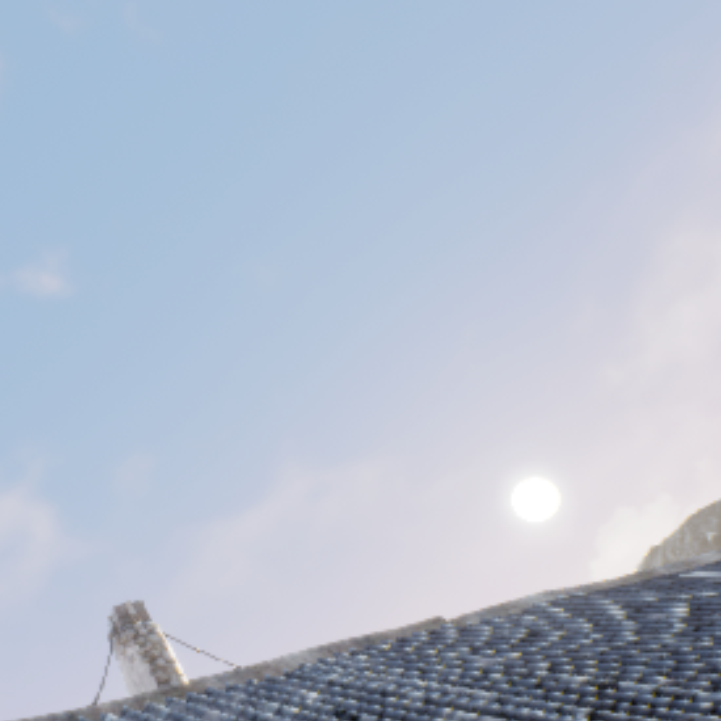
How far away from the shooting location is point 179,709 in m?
6.01

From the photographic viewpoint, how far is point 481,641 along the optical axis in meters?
7.19

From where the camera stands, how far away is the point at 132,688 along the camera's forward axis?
10015 millimetres

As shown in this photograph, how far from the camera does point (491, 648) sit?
6824 millimetres

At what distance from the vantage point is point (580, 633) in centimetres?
722

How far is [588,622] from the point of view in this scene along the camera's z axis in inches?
300

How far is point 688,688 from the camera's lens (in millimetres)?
5072

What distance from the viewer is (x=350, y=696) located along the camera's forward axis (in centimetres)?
584
